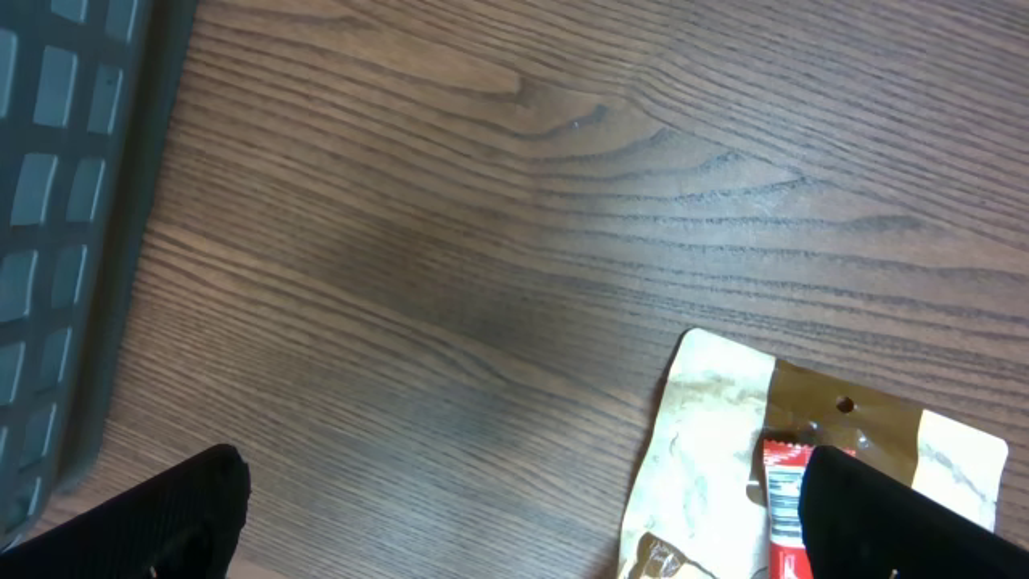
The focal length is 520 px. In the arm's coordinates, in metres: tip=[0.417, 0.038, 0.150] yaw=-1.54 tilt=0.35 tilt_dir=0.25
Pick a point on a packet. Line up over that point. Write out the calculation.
Packet: pixel (742, 401)
Going straight down, the gripper lands at: (541, 325)
Offset right in the image: about 0.093 m
Offset up in the image: about -0.032 m
Image right, in the arm's axes = (cos(yaw), sin(yaw)) = (cos(-1.54), sin(-1.54)) = (0.031, -1.000)
Image up, in the arm's axes = (-sin(yaw), cos(yaw)) = (1.000, 0.031)
Move = offset right * image right + offset up * image up = 0.093 * (0.031, -1.000) + (-0.032) * (1.000, 0.031) = (-0.029, -0.094) m
Goal = tip + move = (0.417, 0.038) + (-0.029, -0.094) = (0.388, -0.056) m
Distance to move = sqrt((-0.029)^2 + (-0.094)^2) = 0.098 m
Lined up to begin with (within 0.02 m)? 0.098 >= 0.02, so no
